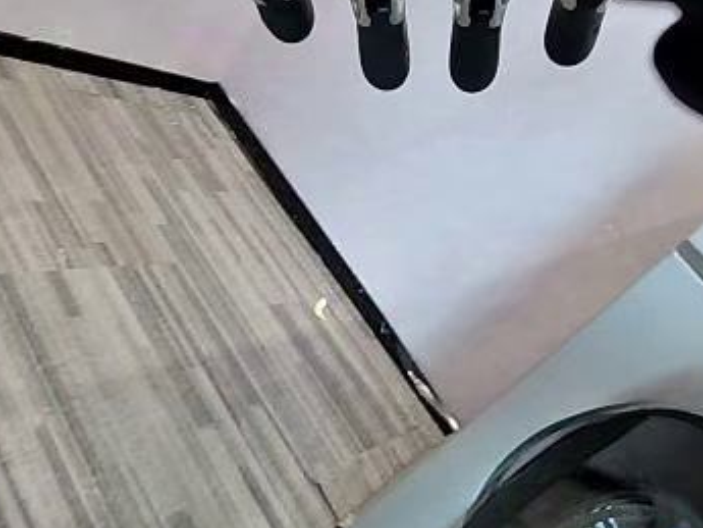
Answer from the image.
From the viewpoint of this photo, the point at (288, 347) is 1.17 meters away.
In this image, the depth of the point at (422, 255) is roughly 1.24 meters.
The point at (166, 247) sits 1.15 meters from the camera.
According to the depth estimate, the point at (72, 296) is 0.96 meters from the camera.
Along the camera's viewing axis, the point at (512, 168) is 1.14 meters out.
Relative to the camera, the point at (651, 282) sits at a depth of 0.56 meters.
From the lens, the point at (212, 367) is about 1.03 meters away.
